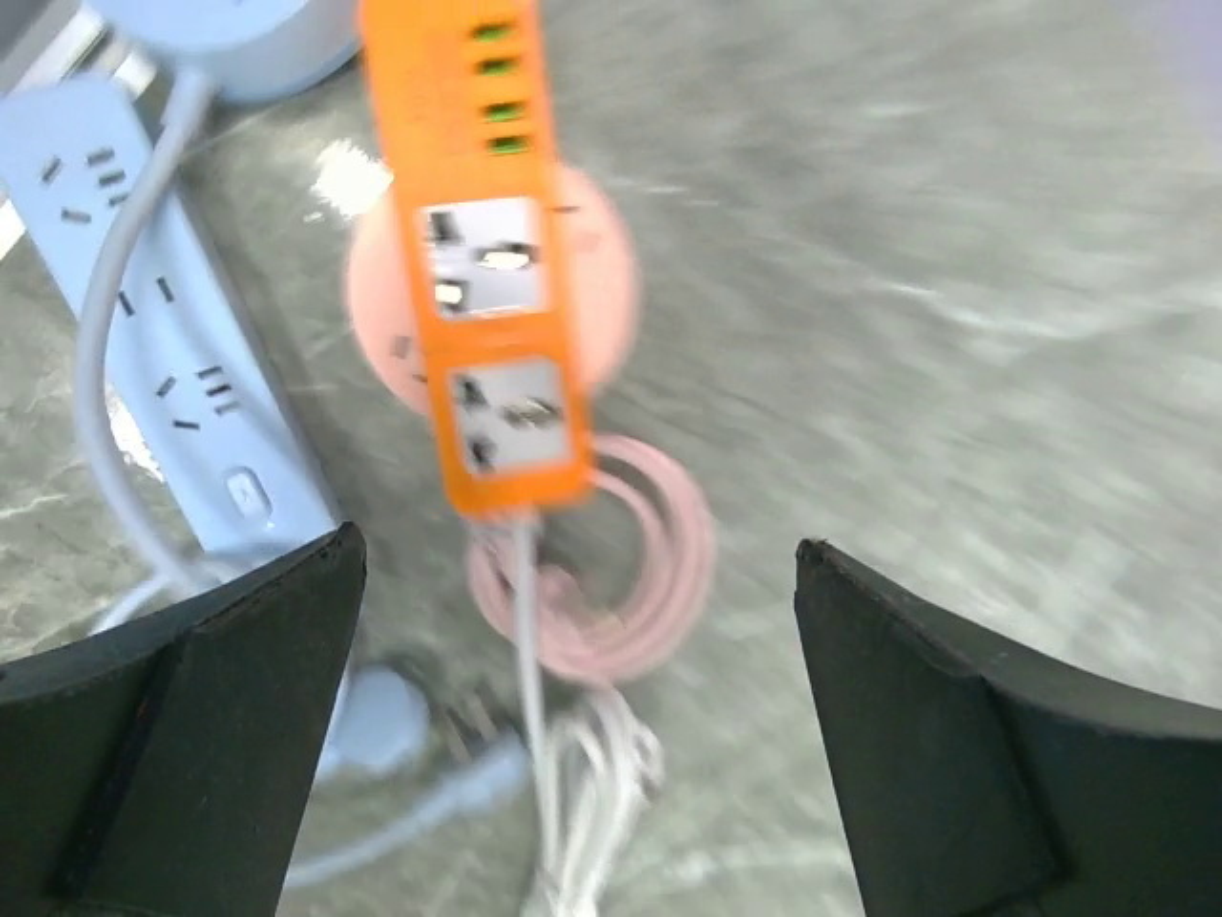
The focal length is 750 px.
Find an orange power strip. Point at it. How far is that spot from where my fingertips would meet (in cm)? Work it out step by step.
Where the fingertips would meet: pixel (578, 552), depth ≈ 14.9 cm
Orange power strip: pixel (455, 71), depth ≈ 21.4 cm
Forward = object depth - fingertip depth = 21.4 - 14.9 = 6.5 cm
Right of the fingertips ≈ -3.8 cm
Down from the fingertips ≈ -13.1 cm
Total distance = √(forward² + right² + down²) = √(6.5² + (-3.8)² + (-13.1)²) = 15.1 cm
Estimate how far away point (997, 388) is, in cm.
36.0
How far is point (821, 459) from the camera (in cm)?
34.4
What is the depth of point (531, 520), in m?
0.30
